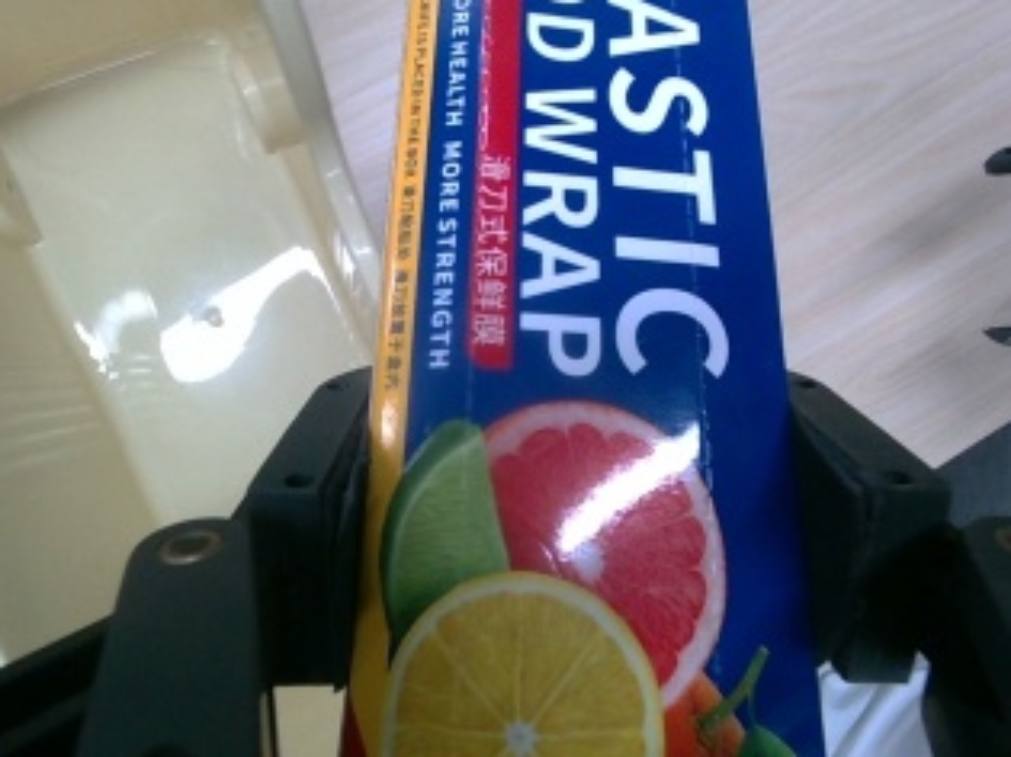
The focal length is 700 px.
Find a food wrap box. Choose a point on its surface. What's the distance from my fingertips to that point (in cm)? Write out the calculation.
Where the fingertips would meet: at (554, 418), depth ≈ 11.4 cm
Food wrap box: at (582, 627), depth ≈ 7.3 cm
Ahead = object depth − fingertip depth = 7.3 − 11.4 = -4.1 cm
Right of the fingertips ≈ 0.0 cm
Down from the fingertips ≈ 1.9 cm
Distance = √(ahead² + right² + down²) = √((-4.1)² + 0.0² + 1.9²) = 4.5 cm
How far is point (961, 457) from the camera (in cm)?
53.7
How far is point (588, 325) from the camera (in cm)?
8.9
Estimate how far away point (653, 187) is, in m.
0.097
